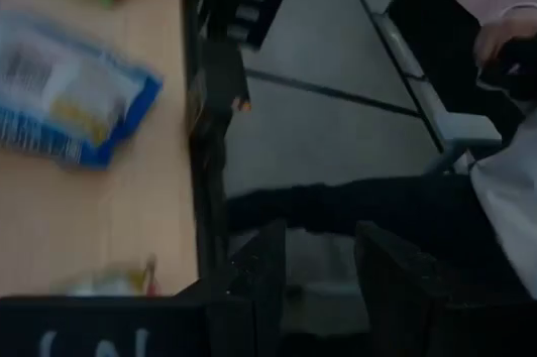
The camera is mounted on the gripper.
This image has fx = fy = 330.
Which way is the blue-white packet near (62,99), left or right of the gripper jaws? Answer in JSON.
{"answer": "left"}
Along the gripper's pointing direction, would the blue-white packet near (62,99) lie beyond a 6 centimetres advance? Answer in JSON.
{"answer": true}
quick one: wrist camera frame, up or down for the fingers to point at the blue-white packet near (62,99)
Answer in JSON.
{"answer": "up"}
